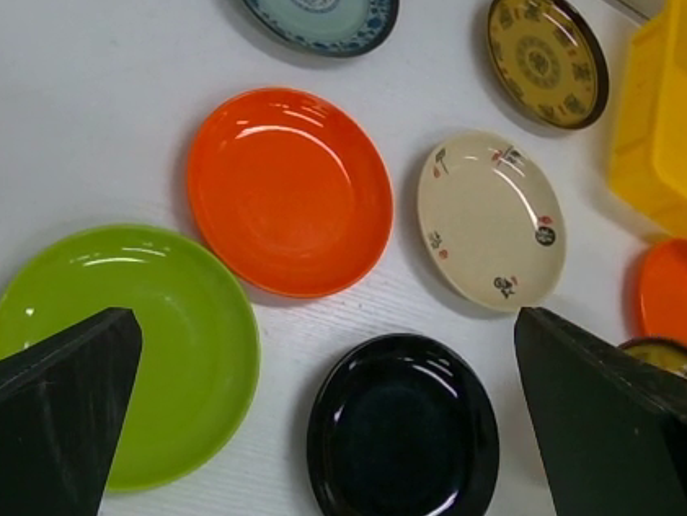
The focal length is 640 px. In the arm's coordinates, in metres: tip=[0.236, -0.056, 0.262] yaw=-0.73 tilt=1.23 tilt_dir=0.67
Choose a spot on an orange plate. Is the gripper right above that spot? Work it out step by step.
Orange plate: pixel (288, 177)
Where the gripper would land: (142, 399)
Error right in the image ≈ 0.084 m
Error up in the image ≈ 0.155 m
Image right, in the arm's axes = (cos(yaw), sin(yaw)) = (cos(-0.73), sin(-0.73)) = (0.745, -0.667)
Image up, in the arm's axes = (-sin(yaw), cos(yaw)) = (0.667, 0.745)
Move = error right * image right + error up * image up = 0.084 * (0.745, -0.667) + 0.155 * (0.667, 0.745) = (0.166, 0.059) m
Target = tip + move = (0.236, -0.056) + (0.166, 0.059) = (0.402, 0.003) m
Distance to move = sqrt(0.166^2 + 0.059^2) = 0.176 m
Lined up (within 0.02 m)? 0.176 >= 0.02, so no
